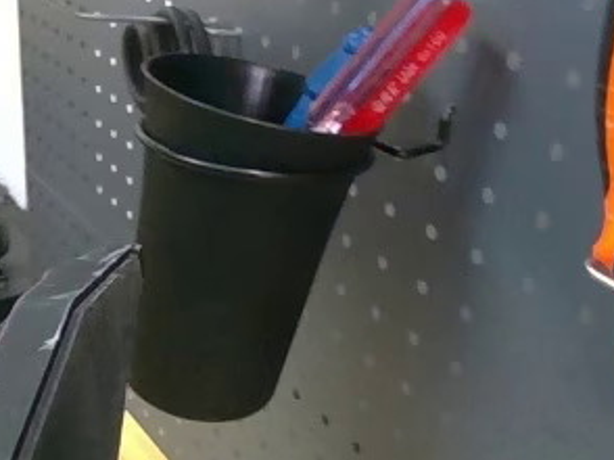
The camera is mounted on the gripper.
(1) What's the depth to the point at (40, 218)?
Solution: Roughly 704 millimeters from the viewpoint.
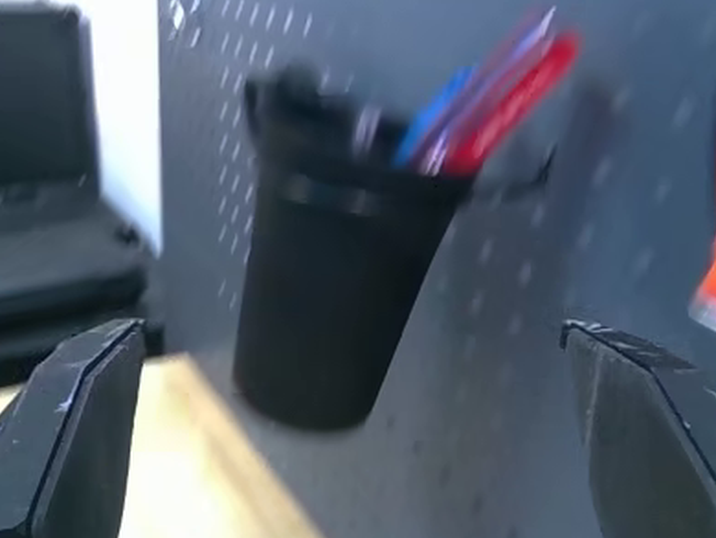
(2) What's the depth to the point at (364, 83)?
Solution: Roughly 384 millimeters from the viewpoint.
